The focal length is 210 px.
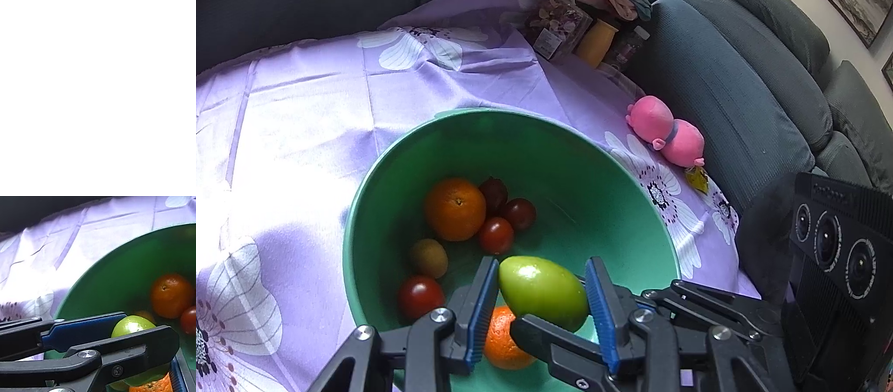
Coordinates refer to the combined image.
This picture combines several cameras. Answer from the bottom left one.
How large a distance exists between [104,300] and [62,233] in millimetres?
301

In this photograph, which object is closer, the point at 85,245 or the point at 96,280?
the point at 96,280

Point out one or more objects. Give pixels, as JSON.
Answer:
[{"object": "mango", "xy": [133, 326]}]

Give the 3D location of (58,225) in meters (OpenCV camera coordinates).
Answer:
(-0.104, -0.169, 0.502)

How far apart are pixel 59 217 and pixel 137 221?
27.0 centimetres

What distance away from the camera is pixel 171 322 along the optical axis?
0.20 meters

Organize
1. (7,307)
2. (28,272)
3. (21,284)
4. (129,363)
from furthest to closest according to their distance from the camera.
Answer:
(28,272), (21,284), (7,307), (129,363)

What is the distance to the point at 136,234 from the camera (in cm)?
32.5

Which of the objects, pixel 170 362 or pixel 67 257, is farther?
pixel 67 257

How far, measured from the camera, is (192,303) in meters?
0.18

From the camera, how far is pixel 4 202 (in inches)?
25.33

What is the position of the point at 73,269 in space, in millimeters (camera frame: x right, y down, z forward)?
(-39, -38, 329)

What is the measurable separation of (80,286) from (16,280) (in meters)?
0.25

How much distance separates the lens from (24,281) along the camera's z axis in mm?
370

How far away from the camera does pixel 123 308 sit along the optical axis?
0.21m

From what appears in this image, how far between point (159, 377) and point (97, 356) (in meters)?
0.05

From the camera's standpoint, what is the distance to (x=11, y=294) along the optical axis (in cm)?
34.3

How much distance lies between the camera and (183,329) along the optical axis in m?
0.17
